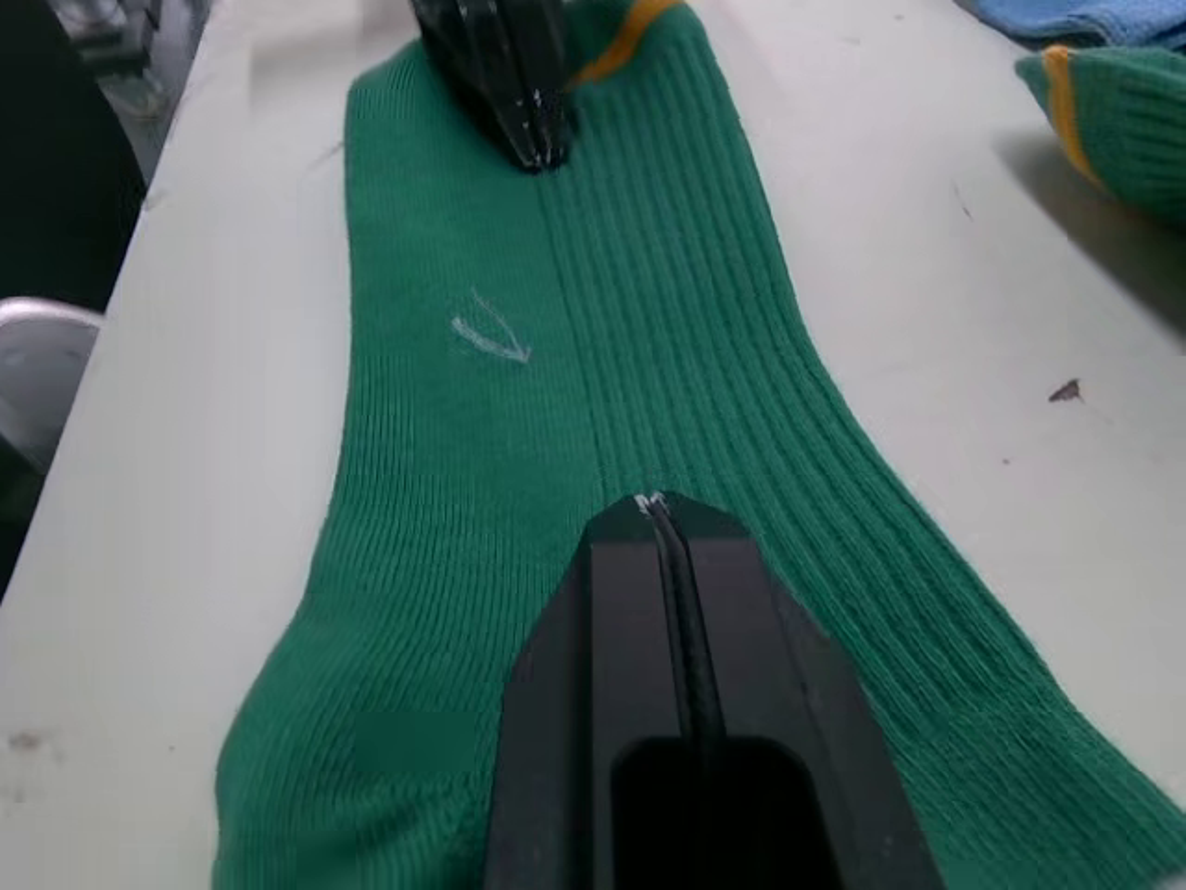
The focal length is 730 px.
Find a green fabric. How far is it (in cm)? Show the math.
Position in the image: (1131, 91)
Edge pixels: (1127, 49), (1127, 201)
Apparent span = 201 - 49 = 152 px
Actual span ≈ 2.5 cm
Depth = focal length × actual span / apparent span = 730 × 2.5 / 152 = 12.0 cm
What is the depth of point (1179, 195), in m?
0.121
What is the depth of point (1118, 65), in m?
0.118
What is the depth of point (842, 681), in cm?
6.6
